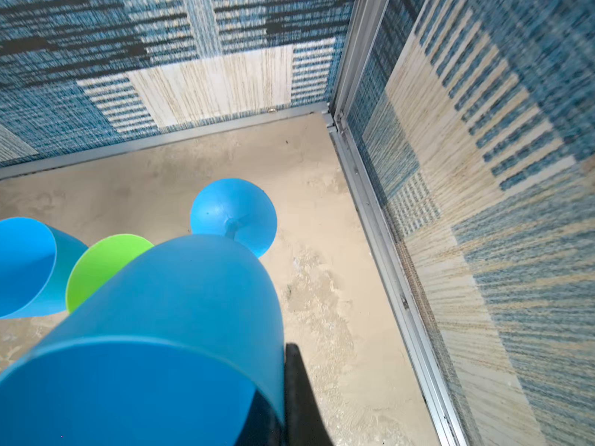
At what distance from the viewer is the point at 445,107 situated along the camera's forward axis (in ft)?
0.95

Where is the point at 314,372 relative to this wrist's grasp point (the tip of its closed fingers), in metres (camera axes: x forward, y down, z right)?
(0.256, 0.144, 0.029)

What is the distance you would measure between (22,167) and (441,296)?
2.346 feet

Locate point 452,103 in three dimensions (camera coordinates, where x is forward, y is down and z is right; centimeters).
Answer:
(27.9, -12.0, 16.5)

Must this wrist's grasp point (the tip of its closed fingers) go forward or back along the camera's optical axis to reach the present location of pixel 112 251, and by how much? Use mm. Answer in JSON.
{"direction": "forward", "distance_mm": 128}

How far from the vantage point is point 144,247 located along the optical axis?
0.22 metres

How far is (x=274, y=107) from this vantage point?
19.37 inches

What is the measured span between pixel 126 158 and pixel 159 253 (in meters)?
0.43

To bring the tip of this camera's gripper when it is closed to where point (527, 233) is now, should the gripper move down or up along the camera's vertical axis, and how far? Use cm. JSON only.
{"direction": "up", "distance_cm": 4.0}

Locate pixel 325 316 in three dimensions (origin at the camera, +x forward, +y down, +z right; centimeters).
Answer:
(37.4, 12.8, 4.0)

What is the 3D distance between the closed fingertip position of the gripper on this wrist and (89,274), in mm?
217

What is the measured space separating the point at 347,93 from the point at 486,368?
0.45 metres

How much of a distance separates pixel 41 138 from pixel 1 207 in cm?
12.2

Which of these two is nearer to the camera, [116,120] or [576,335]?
[576,335]

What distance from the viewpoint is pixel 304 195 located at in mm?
428

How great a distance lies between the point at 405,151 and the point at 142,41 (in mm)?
391

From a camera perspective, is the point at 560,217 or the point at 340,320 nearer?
the point at 560,217

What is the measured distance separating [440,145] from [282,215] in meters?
0.23

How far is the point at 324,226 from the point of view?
16.31 inches

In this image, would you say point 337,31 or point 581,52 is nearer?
point 581,52

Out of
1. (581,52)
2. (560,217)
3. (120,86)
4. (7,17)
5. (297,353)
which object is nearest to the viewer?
(297,353)

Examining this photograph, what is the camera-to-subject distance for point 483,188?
0.27 metres

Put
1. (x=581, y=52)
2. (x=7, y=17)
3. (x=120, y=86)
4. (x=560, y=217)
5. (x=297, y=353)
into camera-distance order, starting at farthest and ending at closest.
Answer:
(x=120, y=86) > (x=7, y=17) > (x=560, y=217) > (x=581, y=52) > (x=297, y=353)

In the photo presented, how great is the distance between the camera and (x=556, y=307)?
0.745 ft

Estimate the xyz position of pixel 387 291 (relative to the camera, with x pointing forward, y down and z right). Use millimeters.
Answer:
(410, 101, 141)

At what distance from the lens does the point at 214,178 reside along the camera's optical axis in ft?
1.39

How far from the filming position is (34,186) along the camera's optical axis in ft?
1.29
